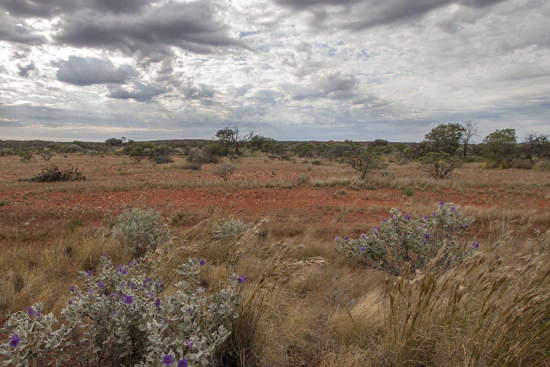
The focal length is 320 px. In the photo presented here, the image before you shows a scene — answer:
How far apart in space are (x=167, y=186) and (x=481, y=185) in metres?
14.7

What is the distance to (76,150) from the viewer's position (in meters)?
46.9

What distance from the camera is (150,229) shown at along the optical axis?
5.76 meters

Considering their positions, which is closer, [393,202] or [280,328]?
[280,328]

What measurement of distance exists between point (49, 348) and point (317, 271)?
3730mm

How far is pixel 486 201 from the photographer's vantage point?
1289 cm

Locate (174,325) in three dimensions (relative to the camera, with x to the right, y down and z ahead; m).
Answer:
(-0.66, 0.92, 2.02)

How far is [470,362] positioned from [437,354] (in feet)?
0.98

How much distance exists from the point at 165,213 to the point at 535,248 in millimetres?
7755

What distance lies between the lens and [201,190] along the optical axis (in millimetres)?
13483

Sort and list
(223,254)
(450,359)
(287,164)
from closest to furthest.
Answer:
1. (450,359)
2. (223,254)
3. (287,164)

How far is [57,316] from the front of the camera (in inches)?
116

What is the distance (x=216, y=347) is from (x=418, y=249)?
3089 millimetres

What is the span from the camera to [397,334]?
2406 millimetres

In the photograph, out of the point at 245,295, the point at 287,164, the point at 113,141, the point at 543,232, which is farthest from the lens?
the point at 113,141

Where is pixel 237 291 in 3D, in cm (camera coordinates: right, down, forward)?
(-30, 83, 242)

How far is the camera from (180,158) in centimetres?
3570

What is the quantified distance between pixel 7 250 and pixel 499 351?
692cm

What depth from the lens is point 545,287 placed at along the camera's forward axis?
1925 millimetres

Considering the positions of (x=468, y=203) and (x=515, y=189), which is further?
(x=515, y=189)

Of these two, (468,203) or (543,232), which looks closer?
(543,232)

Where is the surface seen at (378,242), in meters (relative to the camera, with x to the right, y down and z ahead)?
(1.38, 0.82, 4.63)

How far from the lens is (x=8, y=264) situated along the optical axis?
4.57 meters
